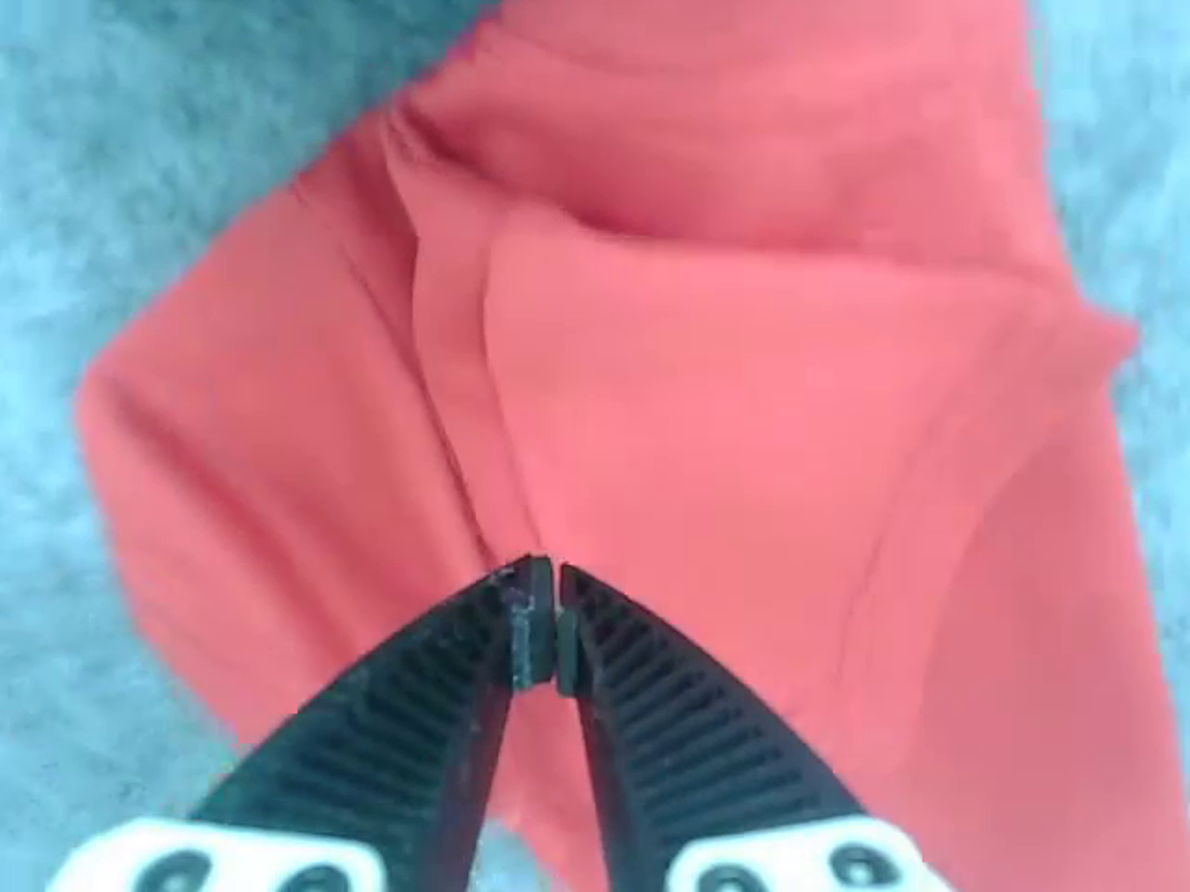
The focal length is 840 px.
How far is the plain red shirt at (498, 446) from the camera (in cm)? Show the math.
True size ≈ 20.4 cm
Endpoints: (86, 446), (1114, 446)
Apparent size = 1114 - 86 = 1028 px
Distance = focal length * true size / apparent size = 840 * 20.4 / 1028 = 16.7 cm
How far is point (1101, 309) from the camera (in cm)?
16.5
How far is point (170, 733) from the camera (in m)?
0.189
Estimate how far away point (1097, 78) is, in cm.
15.1
